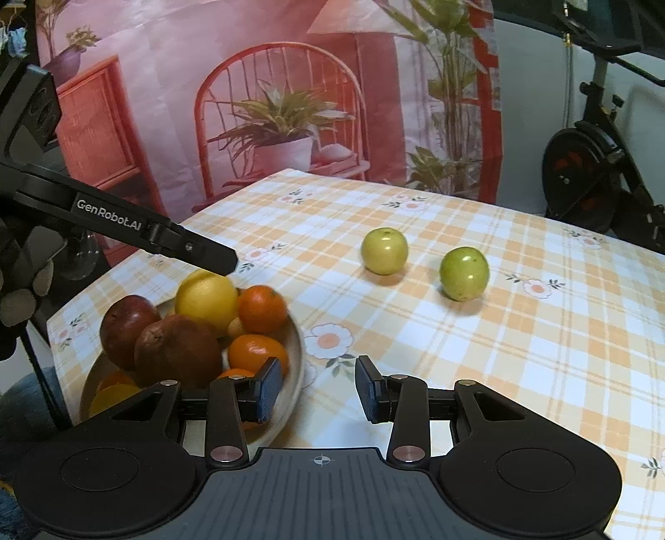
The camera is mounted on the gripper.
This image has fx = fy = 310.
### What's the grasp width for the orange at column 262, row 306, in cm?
I'd put it at 3.7cm.

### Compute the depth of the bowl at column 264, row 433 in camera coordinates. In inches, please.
The camera is 7.0in from the bowl at column 264, row 433.

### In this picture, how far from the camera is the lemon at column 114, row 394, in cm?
Its depth is about 15.7cm.

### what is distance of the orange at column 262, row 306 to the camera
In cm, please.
That's 21.8cm.

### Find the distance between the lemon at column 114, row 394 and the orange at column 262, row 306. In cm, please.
About 12.1cm.

